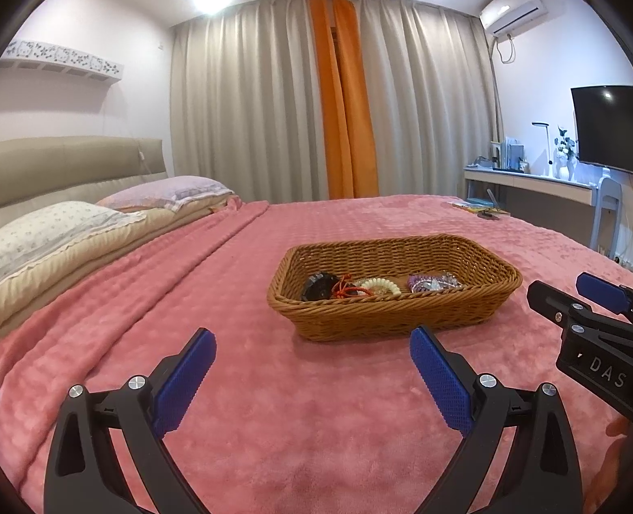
**Less than 2 meters from the camera: is that where the point at (274, 216) is?**
yes

**How far away from the viewer does the brown wicker basket at pixel (395, 317) sit? Tell me briefly.**
The depth is 0.2 meters.

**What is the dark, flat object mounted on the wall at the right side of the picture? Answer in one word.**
Television

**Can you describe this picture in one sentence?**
A wicker basket holding a few small items sits on a bed with a pink cover, with black gripper jaws in the foreground and curtains, a desk and a TV in the background.

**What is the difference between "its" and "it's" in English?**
"Its" shows possession, while "it's" is short for "it is" or "it has".

**Please report how much more distance separates the camera from the point at (204, 132) than from the pink bedspread at pixel (293, 418). Tell me briefly.**
The point at (204, 132) sits 1.7 meters further back.

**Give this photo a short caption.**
Wicker basket on a pink bed

**Please compare the point at (399, 401) and the point at (265, 98) and say which is nearer to the camera. Tell me briefly.**
The point at (399, 401) is the nearer one.

